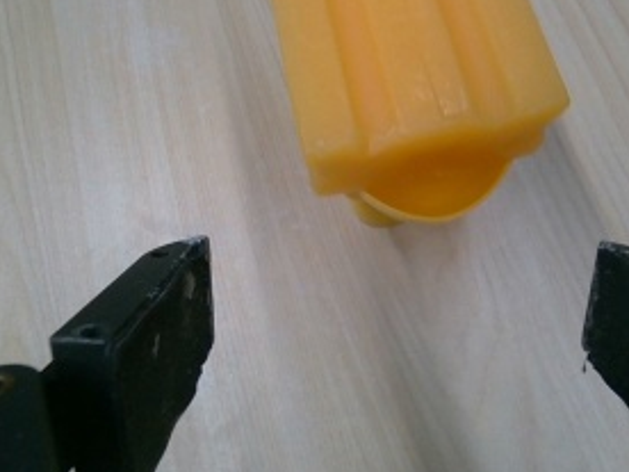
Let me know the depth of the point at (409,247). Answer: 20.3 centimeters
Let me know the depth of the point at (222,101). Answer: 23.5 centimeters
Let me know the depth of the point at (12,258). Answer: 22.1 centimeters
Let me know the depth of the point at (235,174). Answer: 22.2 centimeters
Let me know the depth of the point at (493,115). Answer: 12.6 centimeters
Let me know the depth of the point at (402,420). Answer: 18.3 centimeters
